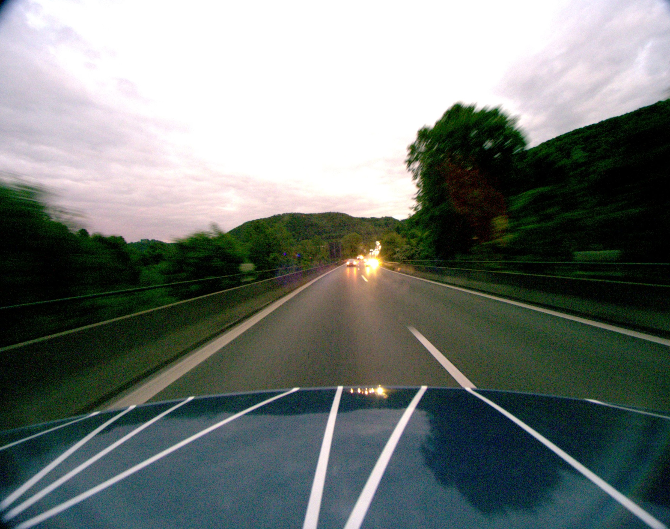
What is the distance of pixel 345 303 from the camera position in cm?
911

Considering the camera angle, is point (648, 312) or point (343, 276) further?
point (343, 276)

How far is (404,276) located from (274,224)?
49066mm

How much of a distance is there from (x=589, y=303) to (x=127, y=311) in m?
16.2

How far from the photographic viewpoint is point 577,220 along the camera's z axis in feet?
34.5

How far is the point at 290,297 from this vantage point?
11399mm

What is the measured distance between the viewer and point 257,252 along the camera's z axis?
68199mm

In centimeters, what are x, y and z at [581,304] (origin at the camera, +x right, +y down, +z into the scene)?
(588, 95, 579)

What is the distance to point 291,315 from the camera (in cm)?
755

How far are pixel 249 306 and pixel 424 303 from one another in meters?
5.83

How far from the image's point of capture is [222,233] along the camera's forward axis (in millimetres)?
17451

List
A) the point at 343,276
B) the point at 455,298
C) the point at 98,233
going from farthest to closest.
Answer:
the point at 98,233 > the point at 343,276 > the point at 455,298

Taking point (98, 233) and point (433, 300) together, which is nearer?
point (433, 300)

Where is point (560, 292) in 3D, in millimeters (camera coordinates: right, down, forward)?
(5914, 726, 6393)

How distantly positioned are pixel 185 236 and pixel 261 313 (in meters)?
13.2

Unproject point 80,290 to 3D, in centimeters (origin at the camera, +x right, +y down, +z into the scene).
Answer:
(-1074, 111, 1077)

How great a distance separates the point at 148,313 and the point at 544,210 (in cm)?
2000

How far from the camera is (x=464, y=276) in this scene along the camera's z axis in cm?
1160

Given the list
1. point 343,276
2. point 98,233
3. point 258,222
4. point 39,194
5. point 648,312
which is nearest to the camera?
point 648,312

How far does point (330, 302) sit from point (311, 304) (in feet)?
2.38

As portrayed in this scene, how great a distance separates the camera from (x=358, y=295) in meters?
11.1

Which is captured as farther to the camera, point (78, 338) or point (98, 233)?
point (98, 233)

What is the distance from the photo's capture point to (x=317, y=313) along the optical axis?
7835mm
